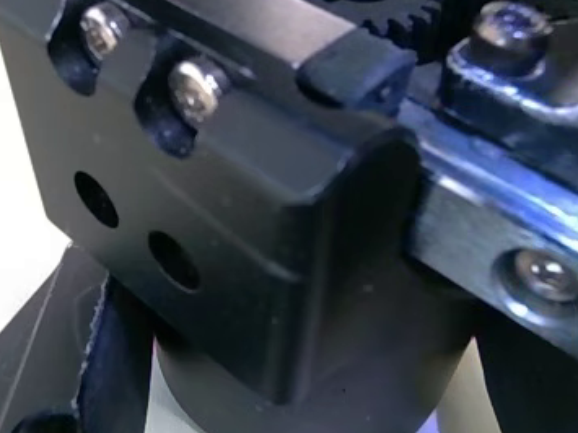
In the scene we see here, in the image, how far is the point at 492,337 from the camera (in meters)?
0.081

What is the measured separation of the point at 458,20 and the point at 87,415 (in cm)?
5.6

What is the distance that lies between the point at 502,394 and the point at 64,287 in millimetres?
53

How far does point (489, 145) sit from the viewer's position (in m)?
0.053

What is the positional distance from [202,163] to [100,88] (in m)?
0.012

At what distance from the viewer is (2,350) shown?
6.4 centimetres

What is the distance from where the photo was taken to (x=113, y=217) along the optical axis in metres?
0.063

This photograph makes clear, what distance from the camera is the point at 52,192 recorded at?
6.5 cm

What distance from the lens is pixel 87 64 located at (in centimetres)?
5.6

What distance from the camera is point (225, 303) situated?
0.056m

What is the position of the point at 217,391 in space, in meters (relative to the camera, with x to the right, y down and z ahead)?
(-0.009, 0.022, 0.081)

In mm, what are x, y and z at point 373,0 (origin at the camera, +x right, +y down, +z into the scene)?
(9, -22, 65)

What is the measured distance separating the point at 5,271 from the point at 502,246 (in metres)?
0.083

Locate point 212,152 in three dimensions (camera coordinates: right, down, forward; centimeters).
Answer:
(-0.6, -0.5, 5.0)

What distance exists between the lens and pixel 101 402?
65mm

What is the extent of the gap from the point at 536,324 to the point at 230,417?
45mm

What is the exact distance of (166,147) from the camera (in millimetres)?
53
